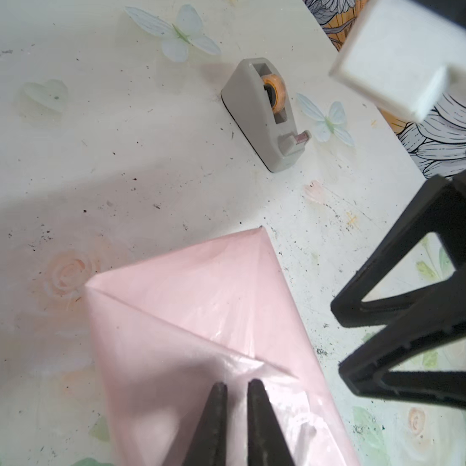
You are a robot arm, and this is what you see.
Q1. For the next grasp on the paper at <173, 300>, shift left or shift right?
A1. Left

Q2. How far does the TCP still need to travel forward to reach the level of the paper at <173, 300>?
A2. 2.2 centimeters

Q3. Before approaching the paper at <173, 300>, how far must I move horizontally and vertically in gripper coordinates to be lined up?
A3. 2.3 centimeters left, 2.2 centimeters up

